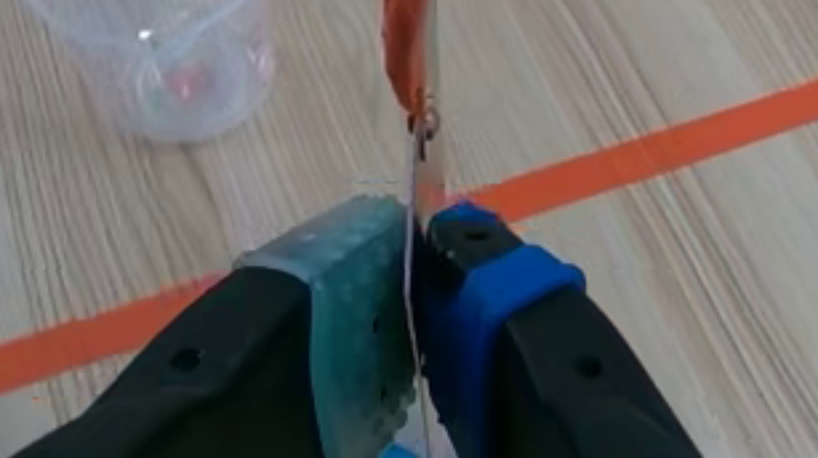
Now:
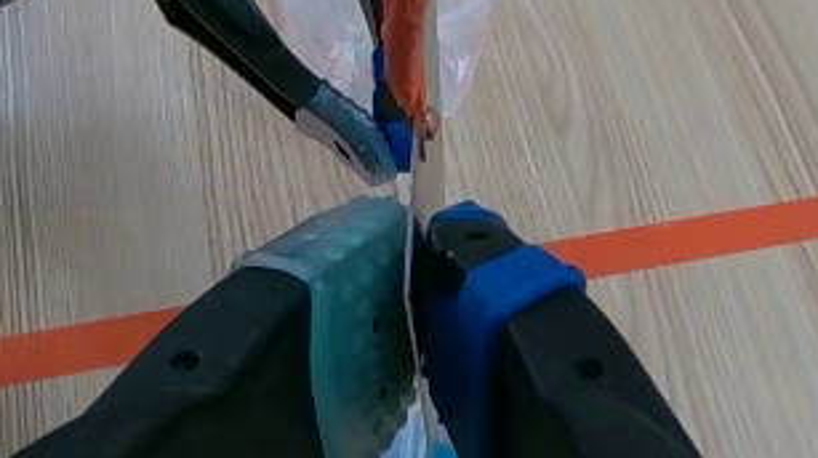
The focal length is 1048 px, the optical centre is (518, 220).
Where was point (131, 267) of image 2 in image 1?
out of view
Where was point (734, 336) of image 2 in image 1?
hidden
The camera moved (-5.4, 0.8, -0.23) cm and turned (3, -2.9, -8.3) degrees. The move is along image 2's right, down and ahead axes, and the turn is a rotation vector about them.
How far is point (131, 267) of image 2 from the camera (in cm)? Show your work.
In image 1: out of view, so can't triangulate
Depth by eye: about 42.1 cm
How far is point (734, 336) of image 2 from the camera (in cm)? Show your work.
In image 1: hidden, so can't triangulate
Depth by eye: about 42.9 cm
